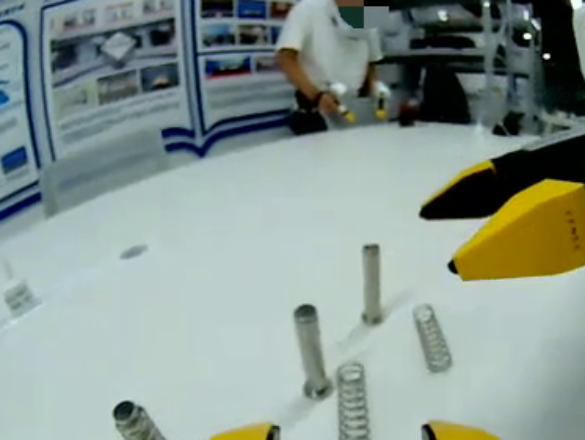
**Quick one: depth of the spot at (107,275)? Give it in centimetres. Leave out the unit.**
35.7

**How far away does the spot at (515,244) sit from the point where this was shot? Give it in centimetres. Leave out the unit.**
8.2

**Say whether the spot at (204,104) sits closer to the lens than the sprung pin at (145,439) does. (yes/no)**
No.

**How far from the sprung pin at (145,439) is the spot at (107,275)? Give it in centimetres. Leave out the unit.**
30.1

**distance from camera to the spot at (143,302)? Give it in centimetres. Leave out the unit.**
28.9

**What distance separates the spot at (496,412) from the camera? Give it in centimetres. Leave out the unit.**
13.0

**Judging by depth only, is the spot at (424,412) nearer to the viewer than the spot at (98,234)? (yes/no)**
Yes.

